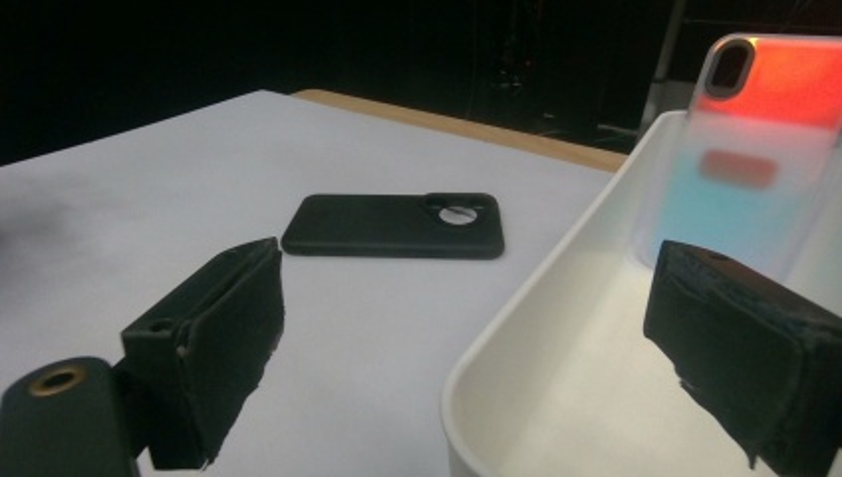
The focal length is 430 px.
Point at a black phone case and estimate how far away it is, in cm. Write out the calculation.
Position in the image: (396, 227)
Edge pixels: (288, 226), (501, 226)
Apparent size = 501 - 288 = 213 px
Actual size: about 16.1 cm
Depth = focal length * actual size / apparent size = 430 * 16.1 / 213 = 32.5 cm
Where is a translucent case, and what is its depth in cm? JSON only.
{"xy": [741, 150], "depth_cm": 25.6}
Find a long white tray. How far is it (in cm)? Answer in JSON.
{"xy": [555, 388], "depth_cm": 21.1}
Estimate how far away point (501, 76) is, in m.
1.798
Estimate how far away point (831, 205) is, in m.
0.234
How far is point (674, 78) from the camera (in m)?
1.487
